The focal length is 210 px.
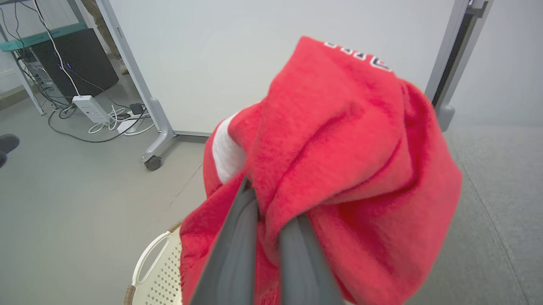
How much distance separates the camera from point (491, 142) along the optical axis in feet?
0.972

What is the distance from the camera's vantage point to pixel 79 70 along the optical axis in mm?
1517

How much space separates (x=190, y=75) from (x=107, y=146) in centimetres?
68.0

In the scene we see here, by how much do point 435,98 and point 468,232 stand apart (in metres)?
0.499

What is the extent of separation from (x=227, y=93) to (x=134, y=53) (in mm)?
365

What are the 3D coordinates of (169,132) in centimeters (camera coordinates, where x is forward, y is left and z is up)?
(92.6, 44.9, 8.4)

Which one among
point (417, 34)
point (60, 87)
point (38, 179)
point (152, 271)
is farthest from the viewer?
point (60, 87)

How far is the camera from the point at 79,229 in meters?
0.667

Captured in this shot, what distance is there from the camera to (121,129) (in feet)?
3.728

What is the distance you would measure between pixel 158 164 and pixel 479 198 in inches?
37.39

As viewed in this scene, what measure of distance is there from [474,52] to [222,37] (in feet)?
2.191

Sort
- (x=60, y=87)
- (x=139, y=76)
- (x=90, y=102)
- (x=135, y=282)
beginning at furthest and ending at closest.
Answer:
(x=60, y=87) > (x=90, y=102) > (x=139, y=76) > (x=135, y=282)

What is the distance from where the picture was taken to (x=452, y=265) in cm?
23.3

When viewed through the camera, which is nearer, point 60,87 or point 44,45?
point 44,45

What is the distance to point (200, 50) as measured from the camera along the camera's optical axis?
0.658m

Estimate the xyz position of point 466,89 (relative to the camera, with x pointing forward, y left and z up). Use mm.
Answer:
(535, -537, 168)

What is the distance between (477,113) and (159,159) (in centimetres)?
110.6

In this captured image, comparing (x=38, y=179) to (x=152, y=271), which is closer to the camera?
(x=152, y=271)

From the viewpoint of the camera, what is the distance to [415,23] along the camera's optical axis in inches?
18.71

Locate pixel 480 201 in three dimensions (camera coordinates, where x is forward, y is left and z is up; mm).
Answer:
(239, -259, -62)

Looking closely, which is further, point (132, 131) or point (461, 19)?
point (132, 131)

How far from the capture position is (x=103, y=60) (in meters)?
1.725

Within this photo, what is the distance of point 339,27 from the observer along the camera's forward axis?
52.2cm
